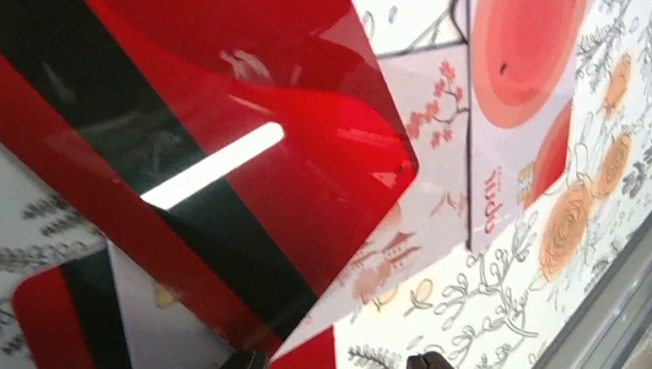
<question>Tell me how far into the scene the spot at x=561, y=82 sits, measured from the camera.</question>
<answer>Approx. 15.7 cm</answer>
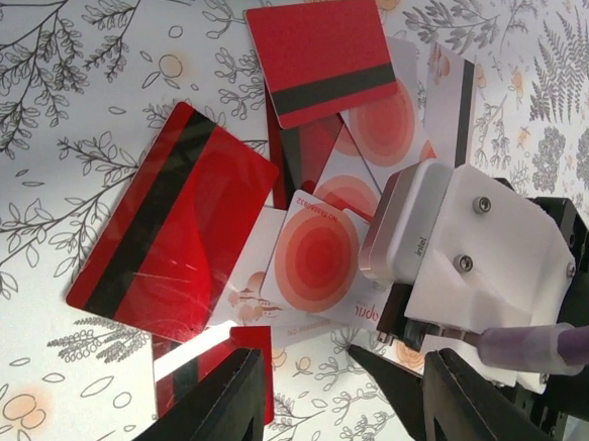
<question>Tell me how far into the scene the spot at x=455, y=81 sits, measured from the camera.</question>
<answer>Approx. 28.1 cm</answer>
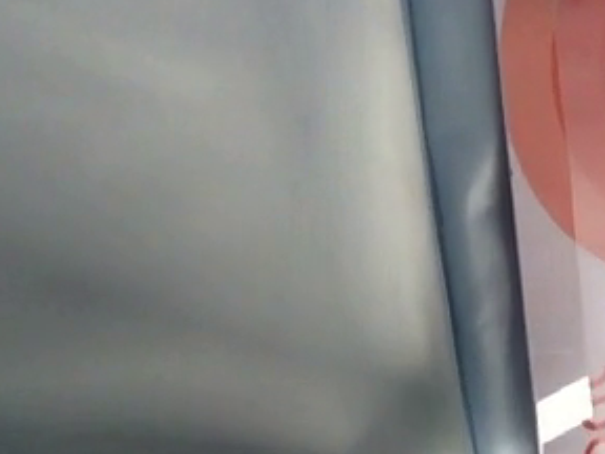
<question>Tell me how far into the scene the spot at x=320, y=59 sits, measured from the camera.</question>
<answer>Approx. 8.5 cm</answer>
